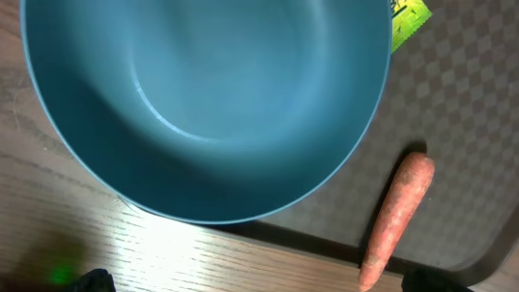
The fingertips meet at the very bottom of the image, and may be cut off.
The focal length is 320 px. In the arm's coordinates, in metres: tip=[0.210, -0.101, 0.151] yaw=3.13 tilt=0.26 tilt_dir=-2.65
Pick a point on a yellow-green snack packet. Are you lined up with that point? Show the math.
Yellow-green snack packet: at (412, 14)
Going straight down, the gripper lands at: (210, 156)
Offset right in the picture ~ 0.150 m
Offset up in the picture ~ 0.101 m
Picture right, in the arm's axes = (cos(yaw), sin(yaw)) = (cos(3.13), sin(3.13)) = (-1.000, 0.012)
Picture up, in the arm's axes = (-sin(yaw), cos(yaw)) = (-0.012, -1.000)
Move = offset right * picture right + offset up * picture up = 0.150 * (-1.000, 0.012) + 0.101 * (-0.012, -1.000) = (-0.151, -0.099) m
New position = tip + move = (0.210, -0.101) + (-0.151, -0.099) = (0.059, -0.200) m
Length of the move = sqrt((-0.151)**2 + (-0.099)**2) = 0.181 m
Lined up (within 0.02 m)? 0.181 >= 0.02, so no
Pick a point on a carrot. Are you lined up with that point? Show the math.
Carrot: at (412, 180)
Going straight down, the gripper lands at: (210, 156)
Offset right in the picture ~ 0.165 m
Offset up in the picture ~ -0.026 m
Picture right, in the arm's axes = (cos(yaw), sin(yaw)) = (cos(3.13), sin(3.13)) = (-1.000, 0.012)
Picture up, in the arm's axes = (-sin(yaw), cos(yaw)) = (-0.012, -1.000)
Move = offset right * picture right + offset up * picture up = 0.165 * (-1.000, 0.012) + (-0.026) * (-0.012, -1.000) = (-0.165, 0.028) m
New position = tip + move = (0.210, -0.101) + (-0.165, 0.028) = (0.045, -0.073) m
Length of the move = sqrt((-0.165)**2 + 0.028**2) = 0.167 m
Lined up (within 0.02 m)? 0.167 >= 0.02, so no
